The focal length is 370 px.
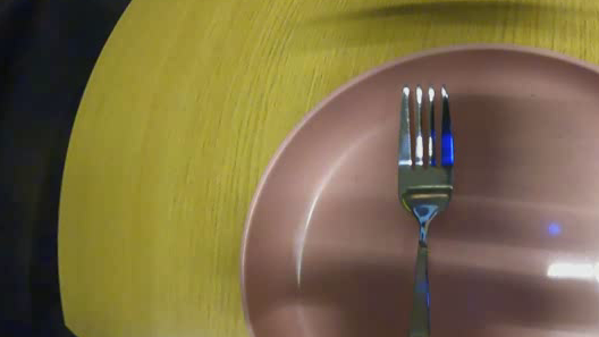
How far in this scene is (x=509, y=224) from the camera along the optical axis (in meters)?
0.13

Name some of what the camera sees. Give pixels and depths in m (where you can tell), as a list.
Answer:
- fork (423,271)
- plate (322,292): 0.164 m

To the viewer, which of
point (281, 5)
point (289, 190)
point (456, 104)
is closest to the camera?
point (456, 104)

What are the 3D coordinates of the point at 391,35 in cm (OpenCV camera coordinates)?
(4.1, -8.3, 18.4)

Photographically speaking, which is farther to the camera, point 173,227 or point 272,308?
point 173,227

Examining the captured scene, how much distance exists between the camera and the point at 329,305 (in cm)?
16.1

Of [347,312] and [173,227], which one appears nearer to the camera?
[347,312]

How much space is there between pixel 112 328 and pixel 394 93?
1.055 feet

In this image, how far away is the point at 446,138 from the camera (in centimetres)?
14.4

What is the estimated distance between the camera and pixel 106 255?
29.8 cm

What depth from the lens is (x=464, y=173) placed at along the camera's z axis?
0.468 ft

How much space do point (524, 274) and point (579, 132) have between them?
7.2 cm

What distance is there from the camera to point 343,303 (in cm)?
15.9

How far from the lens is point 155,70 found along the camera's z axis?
29.9 centimetres

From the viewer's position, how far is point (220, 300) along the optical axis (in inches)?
8.33

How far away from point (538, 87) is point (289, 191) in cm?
11.8

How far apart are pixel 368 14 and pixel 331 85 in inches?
2.16

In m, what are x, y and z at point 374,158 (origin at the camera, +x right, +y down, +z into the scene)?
(0.033, -0.005, 0.162)
